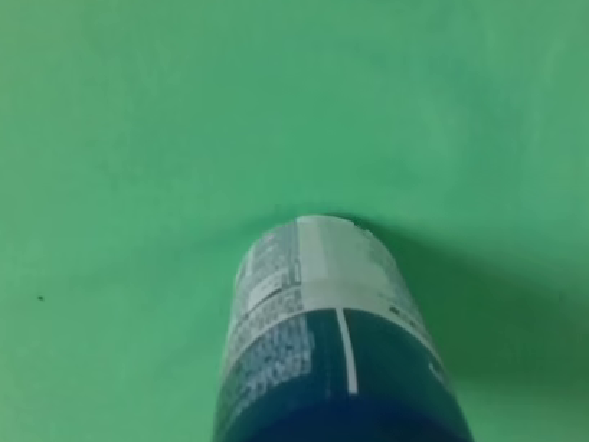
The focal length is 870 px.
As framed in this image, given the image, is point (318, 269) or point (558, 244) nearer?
point (318, 269)

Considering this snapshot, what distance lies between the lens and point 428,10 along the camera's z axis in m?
0.27

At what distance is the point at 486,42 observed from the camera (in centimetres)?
27.0

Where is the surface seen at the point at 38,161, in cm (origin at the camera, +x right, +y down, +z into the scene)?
(-8.1, -1.9, 27.8)

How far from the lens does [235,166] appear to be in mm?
276

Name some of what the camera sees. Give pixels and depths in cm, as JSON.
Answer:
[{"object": "bottle", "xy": [318, 359], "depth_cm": 14.0}]

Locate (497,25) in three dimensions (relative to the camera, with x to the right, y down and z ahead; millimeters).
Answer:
(62, -59, 269)

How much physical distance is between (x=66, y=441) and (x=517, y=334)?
0.501 ft

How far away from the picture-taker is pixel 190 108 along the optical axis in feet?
0.90

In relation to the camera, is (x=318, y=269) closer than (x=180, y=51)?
Yes

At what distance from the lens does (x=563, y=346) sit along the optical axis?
11.20 inches

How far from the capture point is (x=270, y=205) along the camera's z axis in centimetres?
27.8

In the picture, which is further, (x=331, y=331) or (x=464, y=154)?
(x=464, y=154)

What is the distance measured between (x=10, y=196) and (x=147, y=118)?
5.1 cm

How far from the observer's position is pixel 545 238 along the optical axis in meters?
0.28

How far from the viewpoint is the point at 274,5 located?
26.9cm

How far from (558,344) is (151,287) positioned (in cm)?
13.2

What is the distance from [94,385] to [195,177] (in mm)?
77
